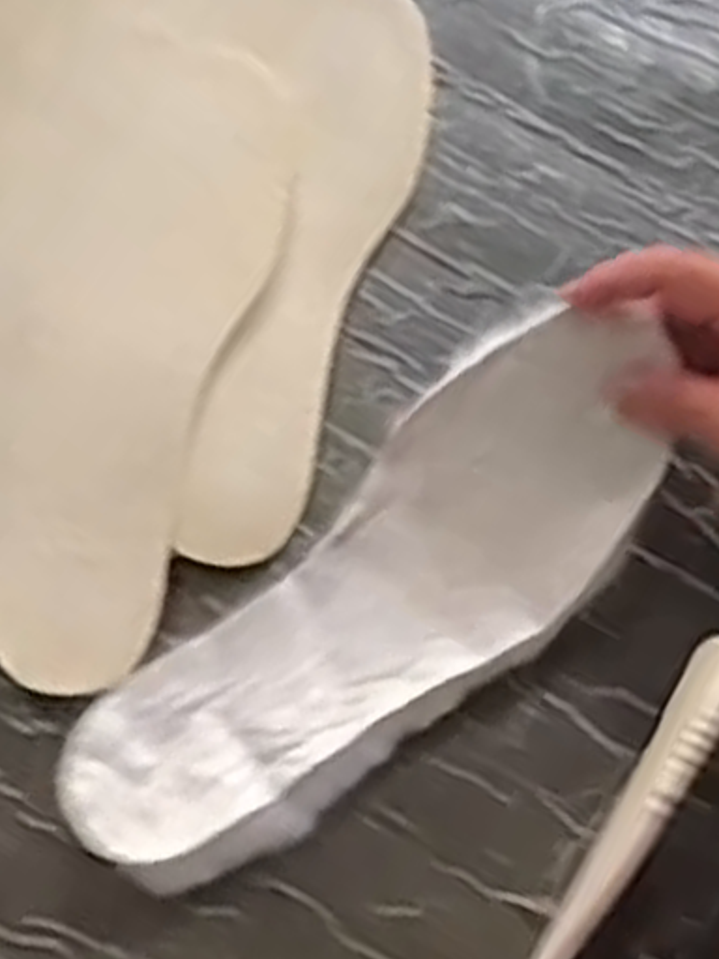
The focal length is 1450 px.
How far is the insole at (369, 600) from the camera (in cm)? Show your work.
Opposite edges: (108, 866), (662, 339)
Real size ≈ 27.5 cm
Apparent size = sqrt((662 - 108)^2 + (866 - 339)^2) = 765 px
Depth = focal length * real size / apparent size = 1450 * 27.5 / 765 = 52.1 cm
